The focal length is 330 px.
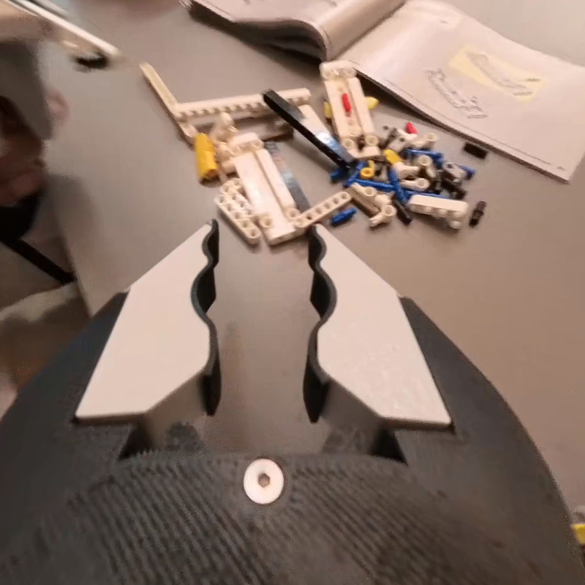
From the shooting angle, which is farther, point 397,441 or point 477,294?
point 477,294

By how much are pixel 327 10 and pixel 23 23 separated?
233mm

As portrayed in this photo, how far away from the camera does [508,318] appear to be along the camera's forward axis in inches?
7.12

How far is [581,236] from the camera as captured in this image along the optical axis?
20.1cm

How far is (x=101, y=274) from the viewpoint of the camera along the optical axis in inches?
7.17

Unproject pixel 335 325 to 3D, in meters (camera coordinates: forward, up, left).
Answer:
(0.086, -0.007, -0.010)

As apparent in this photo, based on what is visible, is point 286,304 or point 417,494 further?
point 286,304

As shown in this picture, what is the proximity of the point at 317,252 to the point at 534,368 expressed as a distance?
126 millimetres

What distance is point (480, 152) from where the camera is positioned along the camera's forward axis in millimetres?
221

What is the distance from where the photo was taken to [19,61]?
12.7 cm

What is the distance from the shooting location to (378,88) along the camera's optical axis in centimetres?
24.8

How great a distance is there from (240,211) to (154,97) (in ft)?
0.479

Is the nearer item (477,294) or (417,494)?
(417,494)

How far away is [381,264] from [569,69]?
240 mm

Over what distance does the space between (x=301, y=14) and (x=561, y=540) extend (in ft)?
1.049

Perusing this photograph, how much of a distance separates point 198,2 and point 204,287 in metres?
0.330

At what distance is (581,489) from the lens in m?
0.155

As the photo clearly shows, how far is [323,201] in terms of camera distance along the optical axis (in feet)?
0.678

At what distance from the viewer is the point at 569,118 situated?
0.236 meters

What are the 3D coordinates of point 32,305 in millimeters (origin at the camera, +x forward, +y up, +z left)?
(275, -10, 232)

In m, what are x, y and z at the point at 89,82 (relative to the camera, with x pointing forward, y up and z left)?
(0.249, 0.182, 0.176)
